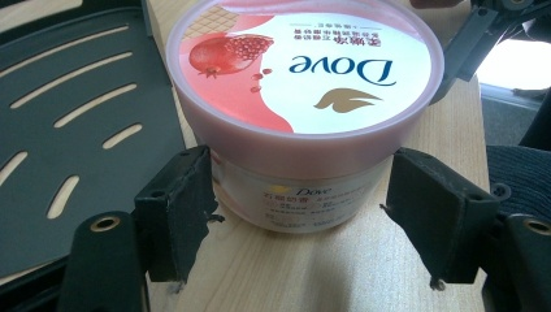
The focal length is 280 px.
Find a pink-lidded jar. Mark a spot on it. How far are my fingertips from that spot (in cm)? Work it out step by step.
Where the fingertips would meet: at (299, 175), depth: about 11.4 cm
Pink-lidded jar: at (307, 77), depth: about 8.0 cm
Ahead = object depth - fingertip depth = 8.0 - 11.4 = -3.4 cm
Right of the fingertips: about -0.1 cm
Down from the fingertips: about -3.0 cm
Distance = sqrt(ahead^2 + right^2 + down^2) = sqrt((-3.4)^2 + (-0.1)^2 + (-3.0)^2) = 4.5 cm
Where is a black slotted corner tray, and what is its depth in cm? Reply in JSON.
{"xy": [60, 152], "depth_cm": 15.9}
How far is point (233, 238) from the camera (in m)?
0.132
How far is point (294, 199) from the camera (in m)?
0.090
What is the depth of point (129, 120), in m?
0.173
